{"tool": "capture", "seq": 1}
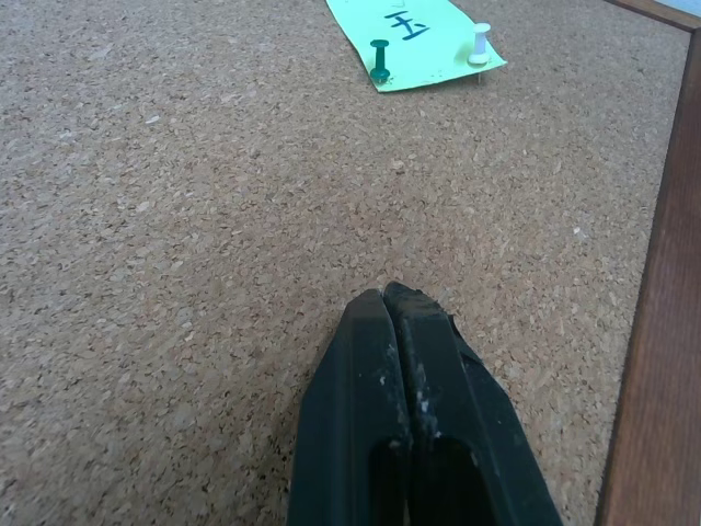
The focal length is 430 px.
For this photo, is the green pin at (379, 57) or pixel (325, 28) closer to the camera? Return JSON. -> {"answer": "green pin at (379, 57)"}
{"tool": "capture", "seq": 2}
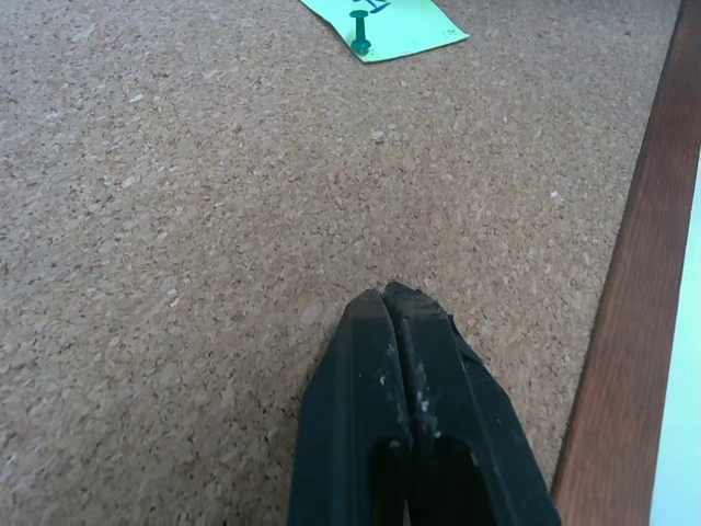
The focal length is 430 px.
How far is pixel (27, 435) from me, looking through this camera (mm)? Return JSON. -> {"answer_mm": 83}
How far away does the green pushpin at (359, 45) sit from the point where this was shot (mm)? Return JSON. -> {"answer_mm": 157}
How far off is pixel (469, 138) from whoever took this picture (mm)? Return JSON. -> {"answer_mm": 141}
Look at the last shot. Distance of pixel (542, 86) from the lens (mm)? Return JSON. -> {"answer_mm": 162}
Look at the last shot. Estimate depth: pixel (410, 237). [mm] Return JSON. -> {"answer_mm": 118}
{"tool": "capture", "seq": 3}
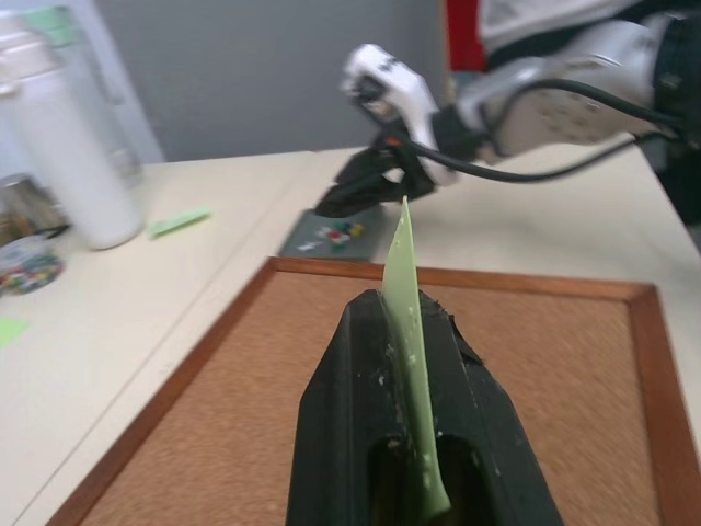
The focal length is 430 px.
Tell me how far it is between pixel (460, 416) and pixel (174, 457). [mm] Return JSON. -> {"answer_mm": 232}
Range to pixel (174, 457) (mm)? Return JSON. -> {"answer_mm": 242}
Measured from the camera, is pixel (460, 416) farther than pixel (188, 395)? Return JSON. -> {"answer": false}
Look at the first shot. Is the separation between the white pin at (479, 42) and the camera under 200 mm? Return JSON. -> {"answer": true}
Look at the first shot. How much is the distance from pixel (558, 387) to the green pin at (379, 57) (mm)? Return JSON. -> {"answer_mm": 122}
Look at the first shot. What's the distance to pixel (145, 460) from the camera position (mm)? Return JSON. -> {"answer_mm": 81}
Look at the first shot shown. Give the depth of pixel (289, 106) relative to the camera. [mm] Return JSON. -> {"answer_mm": 145}
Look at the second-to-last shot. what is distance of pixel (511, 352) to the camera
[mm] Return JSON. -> {"answer_mm": 103}
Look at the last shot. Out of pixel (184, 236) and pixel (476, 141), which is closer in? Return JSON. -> {"answer": "pixel (476, 141)"}
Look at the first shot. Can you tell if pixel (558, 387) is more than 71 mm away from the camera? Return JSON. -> {"answer": true}
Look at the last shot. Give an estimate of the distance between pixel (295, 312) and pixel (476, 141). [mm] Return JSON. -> {"answer_mm": 183}
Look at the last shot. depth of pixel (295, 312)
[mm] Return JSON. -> {"answer_mm": 326}
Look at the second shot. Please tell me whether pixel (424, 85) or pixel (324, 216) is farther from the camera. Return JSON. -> {"answer": "pixel (424, 85)"}
